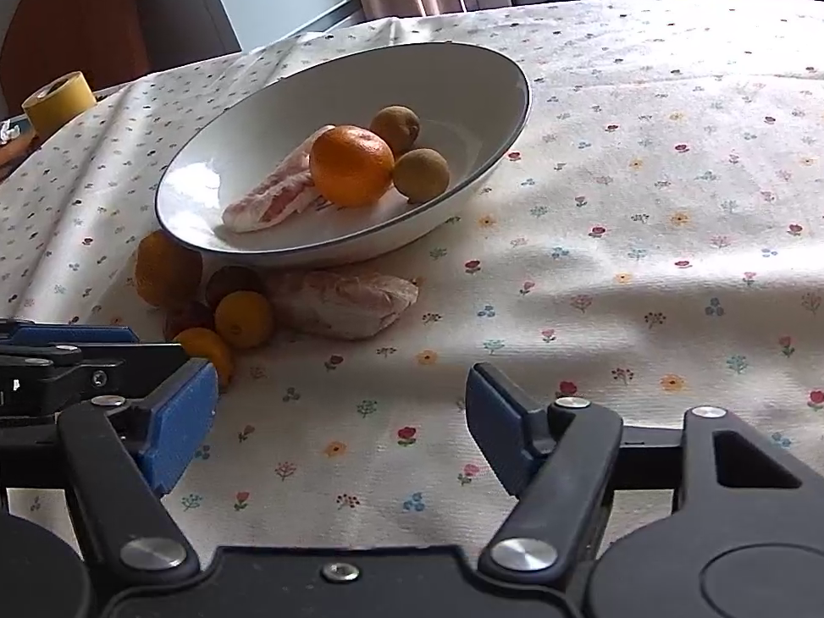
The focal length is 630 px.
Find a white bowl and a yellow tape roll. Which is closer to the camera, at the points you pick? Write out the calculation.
White bowl: at (465, 91), depth ≈ 35.1 cm
Yellow tape roll: at (56, 103), depth ≈ 64.0 cm
Compare the depths: 35.1 < 64.0
Closer to the camera: white bowl
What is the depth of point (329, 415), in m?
0.23
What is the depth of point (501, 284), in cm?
25.2
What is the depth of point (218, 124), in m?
0.40
